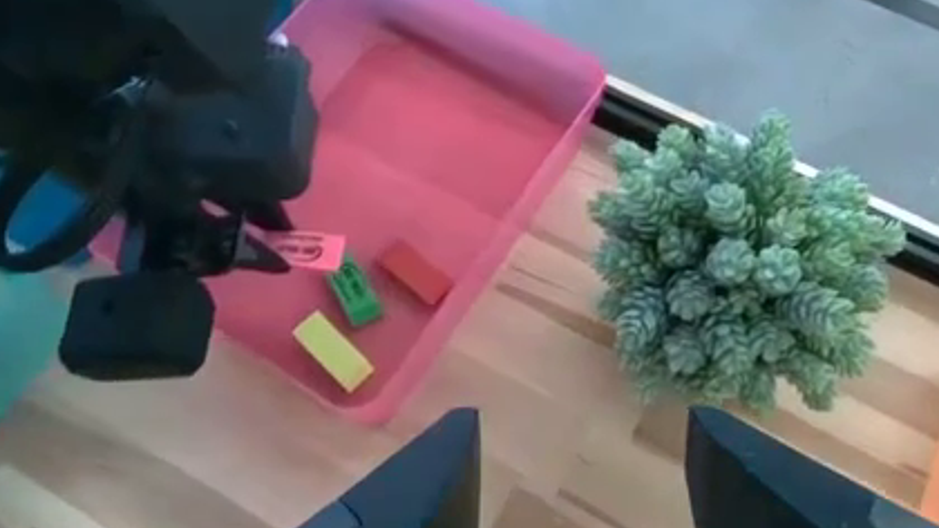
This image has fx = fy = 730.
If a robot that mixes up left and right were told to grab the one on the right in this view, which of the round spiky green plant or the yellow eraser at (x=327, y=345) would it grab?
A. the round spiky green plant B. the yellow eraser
B

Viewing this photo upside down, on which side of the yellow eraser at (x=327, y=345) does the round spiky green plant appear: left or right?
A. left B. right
A

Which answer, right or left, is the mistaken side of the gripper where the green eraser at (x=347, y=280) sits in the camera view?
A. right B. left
A

